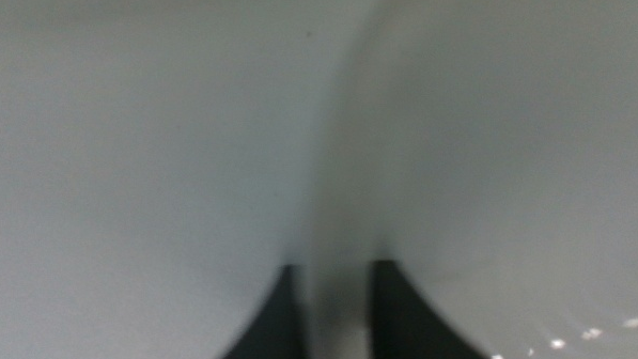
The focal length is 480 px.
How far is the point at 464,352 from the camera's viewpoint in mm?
75

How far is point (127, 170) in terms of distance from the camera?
0.355ft

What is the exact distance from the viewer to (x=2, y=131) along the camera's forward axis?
0.340 ft

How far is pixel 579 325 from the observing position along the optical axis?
131mm

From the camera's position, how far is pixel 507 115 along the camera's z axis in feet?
0.369

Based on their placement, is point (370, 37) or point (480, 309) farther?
point (480, 309)

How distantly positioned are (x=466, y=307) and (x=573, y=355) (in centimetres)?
3.7

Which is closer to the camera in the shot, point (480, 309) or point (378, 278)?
point (378, 278)

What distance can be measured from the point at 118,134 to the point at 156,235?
0.025 m

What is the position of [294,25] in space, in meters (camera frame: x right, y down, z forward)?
(-0.005, -0.032, 0.101)

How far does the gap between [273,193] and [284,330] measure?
0.120 ft

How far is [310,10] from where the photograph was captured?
0.328ft

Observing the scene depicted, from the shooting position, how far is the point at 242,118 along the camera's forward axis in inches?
4.18

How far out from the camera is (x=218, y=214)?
0.113m

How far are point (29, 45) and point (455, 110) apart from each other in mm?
91

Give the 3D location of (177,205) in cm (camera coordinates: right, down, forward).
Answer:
(-3.2, 0.6, 11.2)

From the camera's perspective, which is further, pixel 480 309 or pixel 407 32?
pixel 480 309

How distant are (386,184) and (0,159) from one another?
0.085 metres

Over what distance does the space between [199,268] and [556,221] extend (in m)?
0.089

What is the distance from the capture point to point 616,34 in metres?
0.109

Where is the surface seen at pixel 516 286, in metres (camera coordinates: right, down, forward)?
(0.052, 0.028, 0.126)
